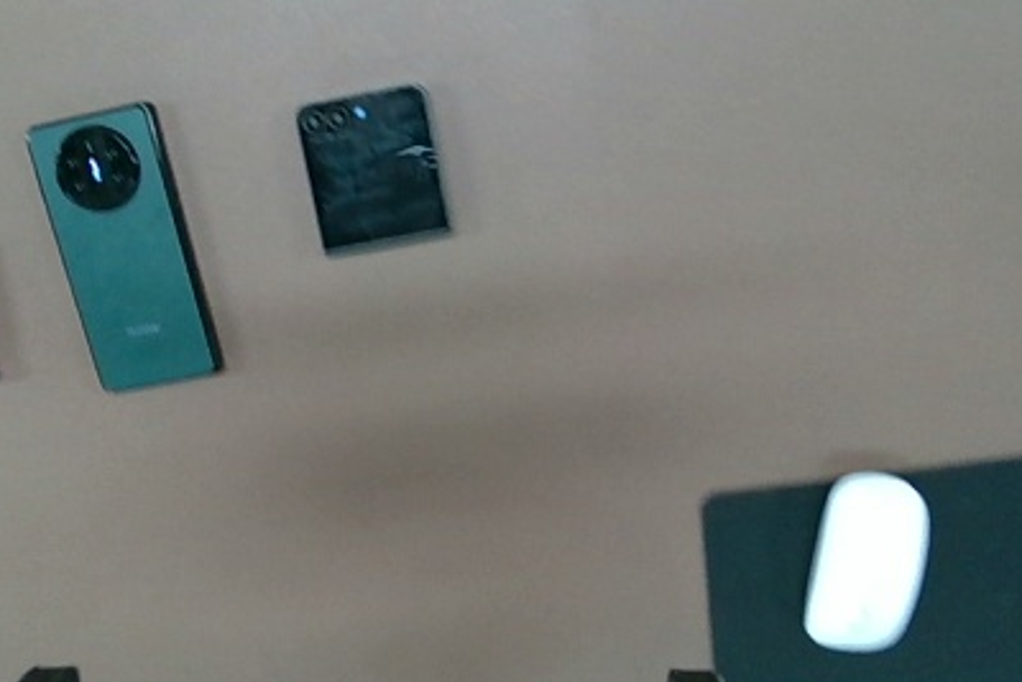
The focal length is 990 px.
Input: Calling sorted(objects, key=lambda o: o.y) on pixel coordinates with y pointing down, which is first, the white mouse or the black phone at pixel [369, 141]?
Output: the black phone
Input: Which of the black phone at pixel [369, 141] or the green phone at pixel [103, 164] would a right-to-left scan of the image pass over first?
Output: the black phone
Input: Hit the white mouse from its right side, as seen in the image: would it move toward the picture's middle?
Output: yes
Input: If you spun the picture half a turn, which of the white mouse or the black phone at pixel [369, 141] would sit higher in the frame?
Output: the white mouse
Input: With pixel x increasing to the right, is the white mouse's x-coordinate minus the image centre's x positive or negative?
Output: positive
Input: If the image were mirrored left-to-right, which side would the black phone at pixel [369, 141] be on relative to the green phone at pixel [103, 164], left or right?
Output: left
